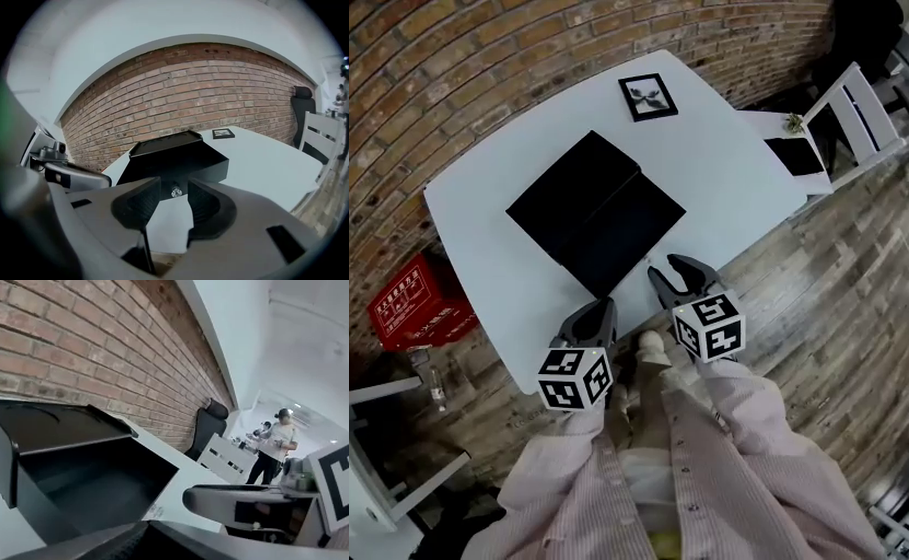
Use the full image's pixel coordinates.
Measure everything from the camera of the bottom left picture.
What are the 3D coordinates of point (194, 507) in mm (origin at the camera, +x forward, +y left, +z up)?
(168, -25, -95)

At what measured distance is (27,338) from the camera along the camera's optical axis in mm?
326

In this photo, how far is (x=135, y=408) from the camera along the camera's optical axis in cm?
86.5

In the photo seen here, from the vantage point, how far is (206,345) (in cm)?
125.0

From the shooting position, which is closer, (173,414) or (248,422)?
(173,414)

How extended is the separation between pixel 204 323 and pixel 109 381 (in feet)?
2.18

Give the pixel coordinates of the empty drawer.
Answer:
(95,472)

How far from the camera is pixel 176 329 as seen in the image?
2.856ft

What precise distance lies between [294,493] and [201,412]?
5.229ft

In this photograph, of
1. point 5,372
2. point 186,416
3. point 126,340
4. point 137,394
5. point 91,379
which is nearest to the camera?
point 5,372

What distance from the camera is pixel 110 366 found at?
2.024 feet

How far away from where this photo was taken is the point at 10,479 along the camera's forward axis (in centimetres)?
10.2

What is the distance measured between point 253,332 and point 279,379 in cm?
159.8

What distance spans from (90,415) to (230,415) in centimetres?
323.0

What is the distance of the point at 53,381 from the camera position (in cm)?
44.1

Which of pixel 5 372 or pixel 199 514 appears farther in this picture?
pixel 5 372

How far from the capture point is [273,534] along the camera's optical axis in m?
0.13

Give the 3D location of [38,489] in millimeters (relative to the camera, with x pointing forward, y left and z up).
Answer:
(99, 108, -55)
